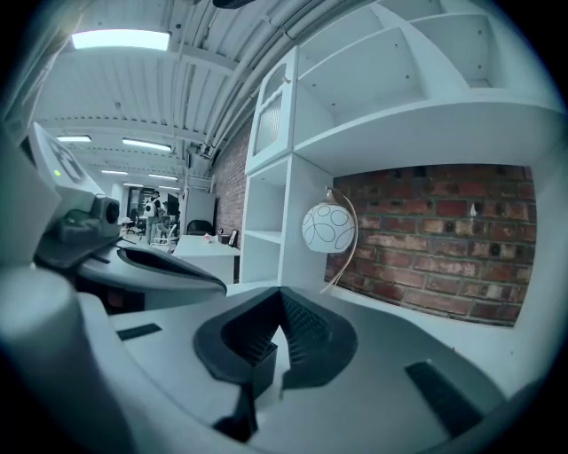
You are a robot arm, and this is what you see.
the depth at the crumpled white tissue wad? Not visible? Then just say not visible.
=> not visible
white globe lamp visible? Reply YES or NO.
=> YES
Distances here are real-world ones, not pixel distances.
Between pixel (228, 186) and pixel (177, 275), how far is it?
=> 203.8 centimeters
